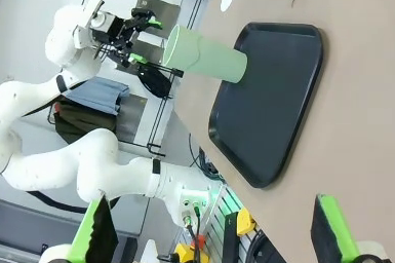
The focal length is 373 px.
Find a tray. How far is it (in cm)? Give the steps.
Pixel: (270, 103)
Endpoints: (238, 170), (291, 24)
Apparent size = sqrt((291 - 238)**2 + (170 - 24)**2) = 155 px
True size ~ 26.4 cm
Depth = focal length * true size / apparent size = 373 * 26.4 / 155 = 63.5 cm
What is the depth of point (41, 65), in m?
4.044
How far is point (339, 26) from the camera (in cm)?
49.4
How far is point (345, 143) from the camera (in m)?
0.420
